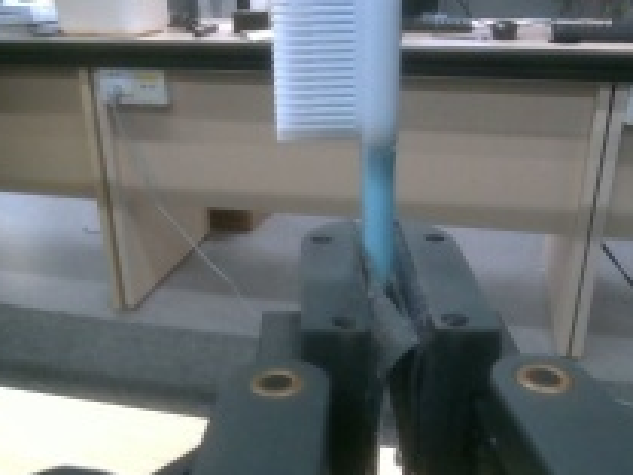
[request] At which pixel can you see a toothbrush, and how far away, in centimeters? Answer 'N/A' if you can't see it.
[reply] <351, 35>, 9.1 centimeters
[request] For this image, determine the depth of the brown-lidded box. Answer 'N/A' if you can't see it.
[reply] N/A
